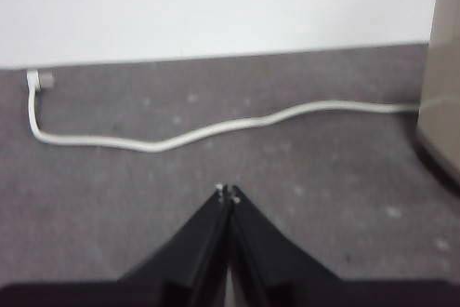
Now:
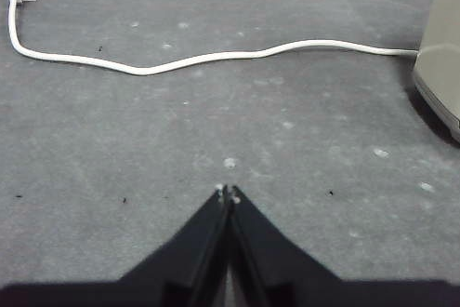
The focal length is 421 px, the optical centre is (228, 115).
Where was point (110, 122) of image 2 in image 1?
[126, 200]
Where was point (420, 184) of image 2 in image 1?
[435, 243]
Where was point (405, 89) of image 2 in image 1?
[412, 146]
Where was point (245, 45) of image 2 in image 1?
[252, 112]
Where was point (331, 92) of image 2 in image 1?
[339, 154]
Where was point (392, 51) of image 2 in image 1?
[395, 108]
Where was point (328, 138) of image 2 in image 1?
[340, 201]
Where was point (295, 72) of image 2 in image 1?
[302, 136]
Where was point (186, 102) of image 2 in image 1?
[198, 175]
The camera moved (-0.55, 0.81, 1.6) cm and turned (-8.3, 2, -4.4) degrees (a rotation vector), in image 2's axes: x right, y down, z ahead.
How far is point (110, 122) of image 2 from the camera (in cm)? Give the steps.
Same point in image 1: (126, 200)
Lens distortion: small
Without the rotation = (126, 200) rotated by (8.3, -2, 4.4) degrees = (108, 130)
Parallax in y = 130 - 122 = 8 px, too small to triangulate
Estimated depth ≈ 36.9 cm
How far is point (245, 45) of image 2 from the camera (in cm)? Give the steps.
Same point in image 1: (252, 112)
Lens distortion: small
Without the rotation = (252, 112) rotated by (8.3, -2, 4.4) degrees = (240, 52)
Parallax in y = 52 - 45 = 7 px, too small to triangulate
Estimated depth ≈ 51.7 cm
